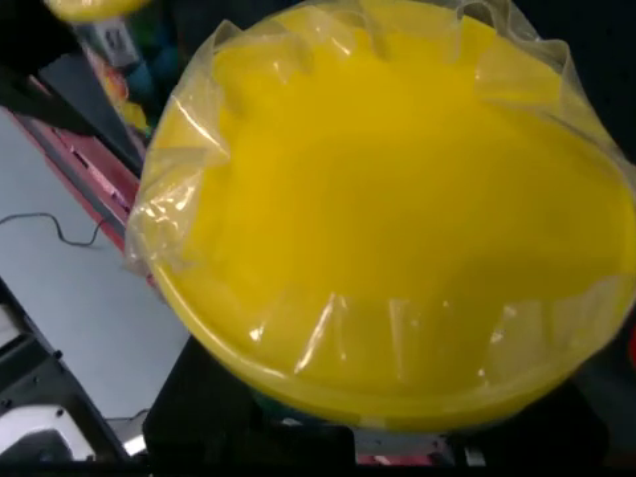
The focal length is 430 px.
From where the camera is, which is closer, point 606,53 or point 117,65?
point 117,65

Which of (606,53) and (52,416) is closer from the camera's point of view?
(606,53)

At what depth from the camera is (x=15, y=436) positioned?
425 mm

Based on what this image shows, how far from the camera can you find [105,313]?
1.358 meters

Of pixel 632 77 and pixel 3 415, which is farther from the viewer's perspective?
pixel 3 415

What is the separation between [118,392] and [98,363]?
0.383 ft

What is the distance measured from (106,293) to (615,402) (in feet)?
4.581

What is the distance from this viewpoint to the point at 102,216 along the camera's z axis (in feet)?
4.646

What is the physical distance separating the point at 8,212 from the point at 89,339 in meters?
0.621

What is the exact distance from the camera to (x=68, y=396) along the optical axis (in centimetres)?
45.6

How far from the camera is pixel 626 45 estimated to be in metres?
0.321

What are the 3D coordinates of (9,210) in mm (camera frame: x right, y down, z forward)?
(-1115, -103, 1555)

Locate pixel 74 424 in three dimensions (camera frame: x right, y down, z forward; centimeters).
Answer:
(-24.6, 18.8, 43.5)

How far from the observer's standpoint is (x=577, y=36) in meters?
0.340

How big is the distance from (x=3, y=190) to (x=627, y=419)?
191.5 centimetres

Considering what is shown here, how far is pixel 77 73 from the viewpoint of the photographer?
0.533 meters

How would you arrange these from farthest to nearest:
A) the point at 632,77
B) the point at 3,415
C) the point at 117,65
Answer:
the point at 3,415 → the point at 632,77 → the point at 117,65

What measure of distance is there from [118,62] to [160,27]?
0.106 ft

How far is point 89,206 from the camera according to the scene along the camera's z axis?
4.717 ft

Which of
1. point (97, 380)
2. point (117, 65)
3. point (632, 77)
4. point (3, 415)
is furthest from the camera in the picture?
point (97, 380)

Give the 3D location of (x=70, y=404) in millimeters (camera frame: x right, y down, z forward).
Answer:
(-259, 175, 451)

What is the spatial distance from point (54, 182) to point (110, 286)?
510 millimetres

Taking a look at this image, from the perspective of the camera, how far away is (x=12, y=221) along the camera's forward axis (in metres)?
1.556
